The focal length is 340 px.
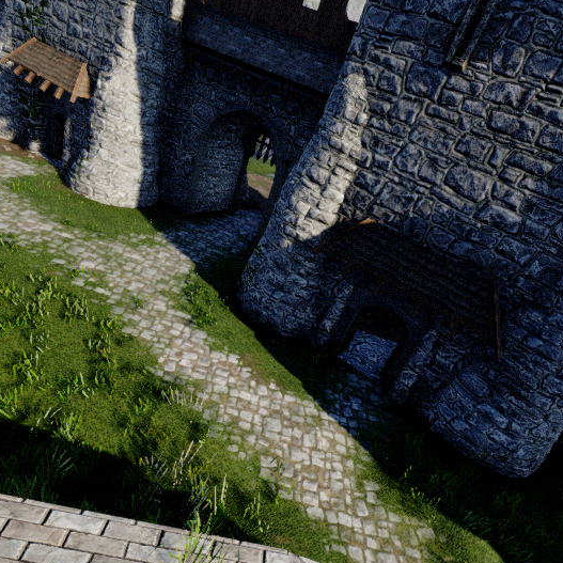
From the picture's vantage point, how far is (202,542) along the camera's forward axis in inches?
102

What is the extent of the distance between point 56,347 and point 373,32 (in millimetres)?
12583

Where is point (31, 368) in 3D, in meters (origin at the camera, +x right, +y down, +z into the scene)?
(-6.06, 2.07, 8.90)

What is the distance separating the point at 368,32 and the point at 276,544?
514 inches

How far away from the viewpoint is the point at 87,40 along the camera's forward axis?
15731 millimetres

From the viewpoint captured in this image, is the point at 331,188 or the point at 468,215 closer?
the point at 468,215

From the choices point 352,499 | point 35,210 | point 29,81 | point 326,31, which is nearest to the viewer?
point 352,499

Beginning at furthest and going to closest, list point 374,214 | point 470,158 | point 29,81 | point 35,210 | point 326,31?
1. point 29,81
2. point 35,210
3. point 326,31
4. point 374,214
5. point 470,158

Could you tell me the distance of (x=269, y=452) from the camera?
8.95 m

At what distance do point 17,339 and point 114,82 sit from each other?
39.4 feet

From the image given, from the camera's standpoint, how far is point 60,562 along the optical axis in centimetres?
229

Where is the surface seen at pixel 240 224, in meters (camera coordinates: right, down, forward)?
(-2.48, -3.62, 21.47)

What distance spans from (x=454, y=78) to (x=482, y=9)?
5.37 feet

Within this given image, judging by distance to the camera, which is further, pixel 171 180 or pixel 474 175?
pixel 171 180

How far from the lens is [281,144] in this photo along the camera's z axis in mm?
15506

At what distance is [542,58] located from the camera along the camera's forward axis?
306 inches

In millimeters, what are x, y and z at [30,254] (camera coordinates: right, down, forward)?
(-8703, -985, 12465)

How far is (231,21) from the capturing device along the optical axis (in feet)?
48.4

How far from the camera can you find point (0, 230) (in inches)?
515

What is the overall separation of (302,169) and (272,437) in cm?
828

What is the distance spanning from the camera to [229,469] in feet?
27.1

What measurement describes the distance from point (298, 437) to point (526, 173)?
938cm

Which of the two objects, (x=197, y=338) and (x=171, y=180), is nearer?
(x=197, y=338)
